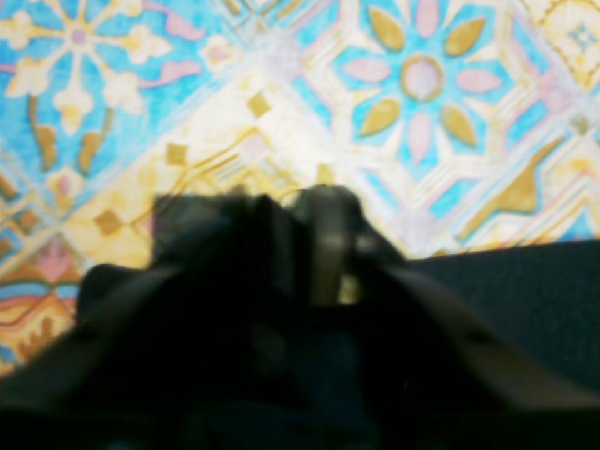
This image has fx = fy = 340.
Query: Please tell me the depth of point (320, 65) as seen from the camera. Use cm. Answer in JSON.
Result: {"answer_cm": 11.2}
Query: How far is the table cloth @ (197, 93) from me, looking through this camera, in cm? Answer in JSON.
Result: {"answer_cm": 10.8}
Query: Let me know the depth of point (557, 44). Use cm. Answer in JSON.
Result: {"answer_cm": 11.9}
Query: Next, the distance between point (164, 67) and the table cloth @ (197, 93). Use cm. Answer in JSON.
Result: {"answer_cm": 1.4}
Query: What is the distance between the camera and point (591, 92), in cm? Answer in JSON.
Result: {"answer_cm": 11.9}
